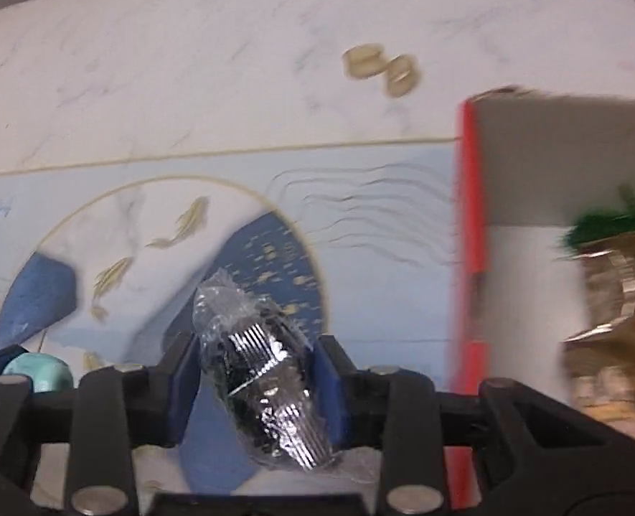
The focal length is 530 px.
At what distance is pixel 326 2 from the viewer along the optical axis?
466 millimetres

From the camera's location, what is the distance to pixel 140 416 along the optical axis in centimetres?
9.2

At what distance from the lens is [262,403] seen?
0.130m

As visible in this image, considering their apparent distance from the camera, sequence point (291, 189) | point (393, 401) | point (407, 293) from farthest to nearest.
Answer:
point (291, 189)
point (407, 293)
point (393, 401)

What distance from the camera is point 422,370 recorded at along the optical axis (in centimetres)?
29.3

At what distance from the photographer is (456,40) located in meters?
0.414

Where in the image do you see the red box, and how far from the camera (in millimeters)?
(468, 235), 211 millimeters

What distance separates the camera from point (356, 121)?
0.387 meters

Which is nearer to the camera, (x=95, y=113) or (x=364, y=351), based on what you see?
(x=364, y=351)

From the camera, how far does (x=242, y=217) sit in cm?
36.1

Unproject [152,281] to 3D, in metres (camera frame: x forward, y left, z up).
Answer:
(0.347, 0.110, -0.017)

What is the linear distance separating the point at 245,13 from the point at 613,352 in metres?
0.429

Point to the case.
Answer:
(41, 369)

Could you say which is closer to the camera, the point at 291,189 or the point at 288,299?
the point at 288,299

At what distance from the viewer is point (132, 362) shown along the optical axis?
32.0 cm

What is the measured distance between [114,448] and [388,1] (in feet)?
1.564

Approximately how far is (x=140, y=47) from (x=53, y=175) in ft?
0.536

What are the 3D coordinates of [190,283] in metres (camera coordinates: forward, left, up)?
(0.342, 0.082, -0.017)

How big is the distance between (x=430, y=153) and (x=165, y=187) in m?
0.195
